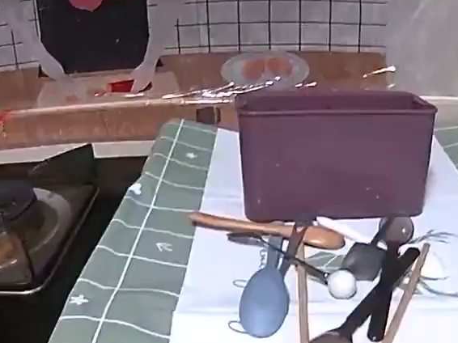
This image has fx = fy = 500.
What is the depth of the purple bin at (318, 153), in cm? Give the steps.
Actual size: about 18.0 cm
Edge pixels: (241, 156), (430, 149)
Size in pixels = sqrt((430 - 241)^2 + (156 - 149)^2) = 189 px
Depth = focal length * actual size / size in pixels = 500 * 18.0 / 189 = 47.6 cm
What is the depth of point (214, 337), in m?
0.341
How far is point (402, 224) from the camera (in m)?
0.451
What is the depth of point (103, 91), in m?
0.678
